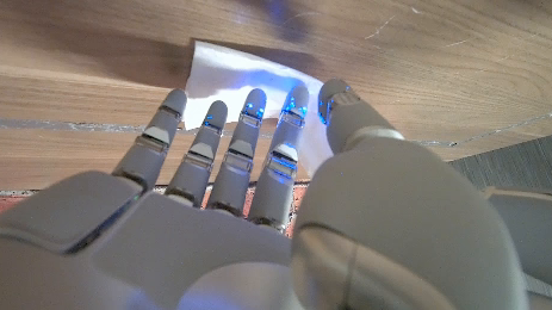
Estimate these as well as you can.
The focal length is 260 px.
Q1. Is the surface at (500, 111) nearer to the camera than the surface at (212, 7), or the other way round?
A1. The surface at (212, 7)

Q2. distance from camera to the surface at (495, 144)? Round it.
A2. 26 inches

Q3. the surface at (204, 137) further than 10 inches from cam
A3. Nope

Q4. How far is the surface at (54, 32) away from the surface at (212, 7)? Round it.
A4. 3 inches

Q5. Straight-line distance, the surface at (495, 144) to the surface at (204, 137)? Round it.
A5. 29 inches

